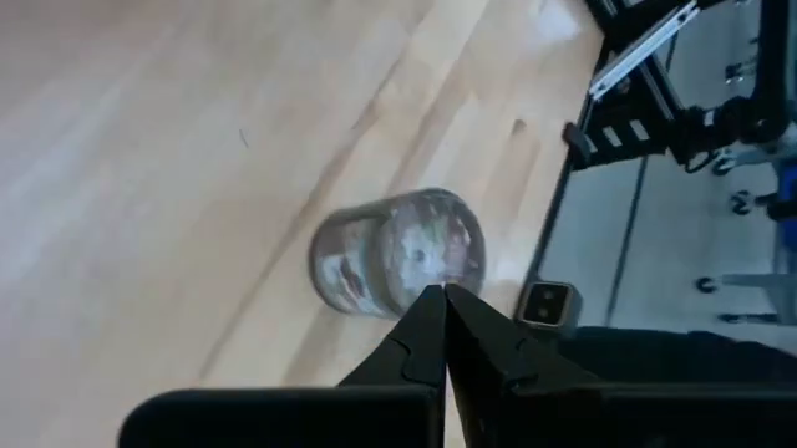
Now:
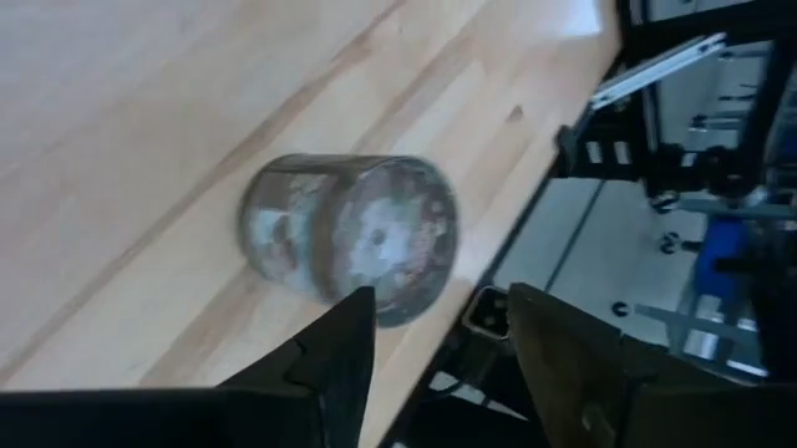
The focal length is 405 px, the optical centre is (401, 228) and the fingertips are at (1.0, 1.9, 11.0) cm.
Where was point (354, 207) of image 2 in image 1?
[394, 237]
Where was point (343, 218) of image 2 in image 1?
[388, 247]
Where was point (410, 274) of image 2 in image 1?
[452, 280]
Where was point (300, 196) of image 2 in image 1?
[352, 239]
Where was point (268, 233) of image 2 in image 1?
[335, 272]
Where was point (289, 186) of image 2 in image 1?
[342, 234]
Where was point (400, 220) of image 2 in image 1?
[433, 239]
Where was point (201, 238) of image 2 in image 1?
[286, 291]
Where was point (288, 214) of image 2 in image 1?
[347, 255]
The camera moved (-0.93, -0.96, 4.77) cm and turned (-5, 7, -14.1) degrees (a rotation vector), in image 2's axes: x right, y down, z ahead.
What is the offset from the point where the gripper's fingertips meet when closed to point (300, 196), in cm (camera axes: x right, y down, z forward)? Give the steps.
Match in image 1: (352, 239)
Lens distortion: small
With the camera's turn undone = (352, 239) rotated by (5, -7, 14.1) degrees = (304, 185)
Disparity in y = 185 − 196 = -11 px
Pixels from centre = 185 − 228 = -43 px
Depth = (focal length × move down − pixels from centre × move ahead) ÷ disparity = (405 × (-0.96) − (-43) × 4.77) ÷ (-11) = (-388.8 − (-205.11)) ÷ (-11) = -183.69 ÷ (-11) = 16.7 cm
Right of the camera = (x − centre x) × depth ÷ focal length = (300 − 401) × 16.7 ÷ 405 = -4.2 cm
Down from the camera = (y − centre y) × depth ÷ focal length = (196 − 228) × 16.7 ÷ 405 = -1.3 cm
Offset = (right, down, depth) − fingertips = (-4.2, -1.3, 16.7) − (1.0, 1.9, 11.0) = (-5.2, -3.2, 5.7) cm
Would the fingertips close on that exact spot? no
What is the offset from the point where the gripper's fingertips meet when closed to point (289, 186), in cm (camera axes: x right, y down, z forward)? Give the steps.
Match in image 1: (342, 234)
Lens distortion: small
With the camera's turn undone = (342, 234) rotated by (5, -7, 14.1) degrees = (295, 177)
Disparity in y = 177 − 186 = -9 px, too small to triangulate
Estimated depth ≈ 18.7 cm
Right of the camera = (x − centre x) × depth ÷ focal length = (289 − 401) × 18.7 ÷ 405 = -5.2 cm
Down from the camera = (y − centre y) × depth ÷ focal length = (186 − 228) × 18.7 ÷ 405 = -1.9 cm
Offset = (right, down, depth) − fingertips = (-5.2, -1.9, 18.7) − (1.0, 1.9, 11.0) = (-6.2, -3.8, 7.7) cm
Would the fingertips close on that exact spot? no
